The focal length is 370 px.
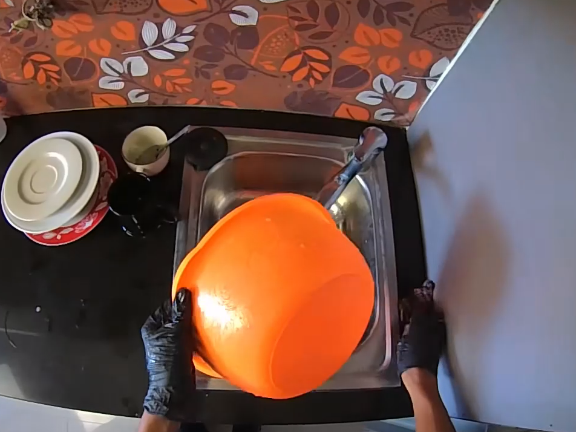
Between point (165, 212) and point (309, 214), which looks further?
point (165, 212)

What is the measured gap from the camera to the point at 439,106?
66.8cm

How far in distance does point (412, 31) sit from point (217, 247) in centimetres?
49.7

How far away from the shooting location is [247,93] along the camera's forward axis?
2.405ft

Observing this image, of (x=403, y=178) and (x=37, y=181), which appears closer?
(x=37, y=181)

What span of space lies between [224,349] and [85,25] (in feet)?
1.882

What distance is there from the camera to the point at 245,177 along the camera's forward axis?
61.35 inches

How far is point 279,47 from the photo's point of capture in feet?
2.021

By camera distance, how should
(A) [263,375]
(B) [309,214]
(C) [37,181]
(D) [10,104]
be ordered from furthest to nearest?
(D) [10,104]
(C) [37,181]
(B) [309,214]
(A) [263,375]

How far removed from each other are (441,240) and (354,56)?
37.3 centimetres

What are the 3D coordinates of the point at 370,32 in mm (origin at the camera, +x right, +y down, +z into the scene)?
(145, -321, 579)

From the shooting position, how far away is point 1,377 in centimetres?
49.4

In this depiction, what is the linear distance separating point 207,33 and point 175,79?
0.459ft

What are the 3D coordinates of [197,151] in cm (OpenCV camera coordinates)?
(-17.0, -12.6, 69.3)

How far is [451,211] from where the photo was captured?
0.620 meters

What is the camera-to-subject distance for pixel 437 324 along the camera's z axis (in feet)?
2.017

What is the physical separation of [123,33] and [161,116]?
1.041ft

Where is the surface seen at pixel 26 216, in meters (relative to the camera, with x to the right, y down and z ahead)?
(-0.434, -0.013, 0.512)

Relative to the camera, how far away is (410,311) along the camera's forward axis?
0.636 meters

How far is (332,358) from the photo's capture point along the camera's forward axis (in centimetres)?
39.0

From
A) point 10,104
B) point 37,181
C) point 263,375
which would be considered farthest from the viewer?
point 10,104

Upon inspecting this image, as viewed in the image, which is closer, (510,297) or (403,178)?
(510,297)

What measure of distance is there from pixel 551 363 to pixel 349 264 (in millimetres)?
294
